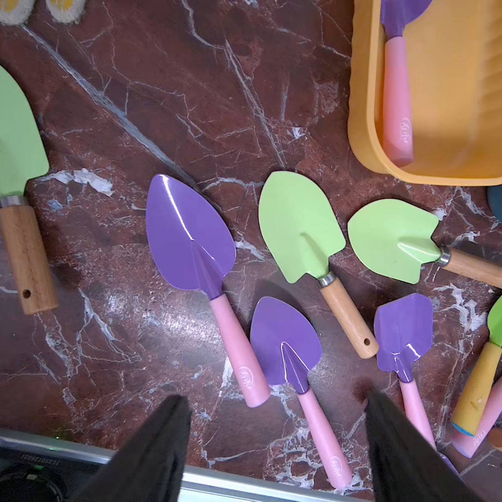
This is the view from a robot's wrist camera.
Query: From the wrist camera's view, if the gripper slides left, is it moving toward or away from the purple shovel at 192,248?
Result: toward
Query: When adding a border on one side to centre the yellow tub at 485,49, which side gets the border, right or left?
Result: right
